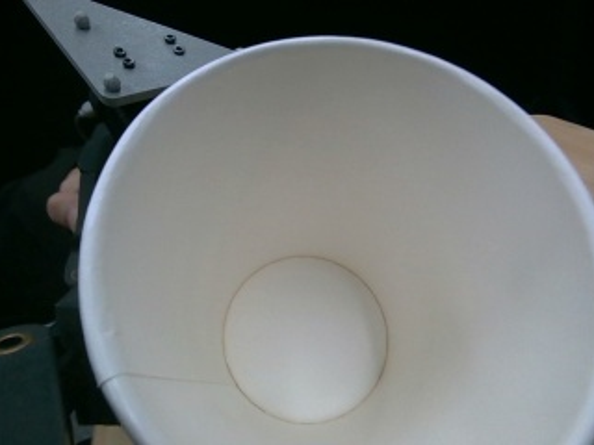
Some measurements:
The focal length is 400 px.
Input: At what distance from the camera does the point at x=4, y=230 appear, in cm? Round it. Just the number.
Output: 27
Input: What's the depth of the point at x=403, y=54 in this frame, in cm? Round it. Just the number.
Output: 8
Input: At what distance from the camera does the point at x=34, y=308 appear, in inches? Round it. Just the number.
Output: 13
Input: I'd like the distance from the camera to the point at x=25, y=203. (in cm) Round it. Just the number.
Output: 26
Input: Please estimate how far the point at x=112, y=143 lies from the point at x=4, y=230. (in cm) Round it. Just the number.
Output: 15
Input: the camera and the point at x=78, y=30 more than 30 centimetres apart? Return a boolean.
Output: false
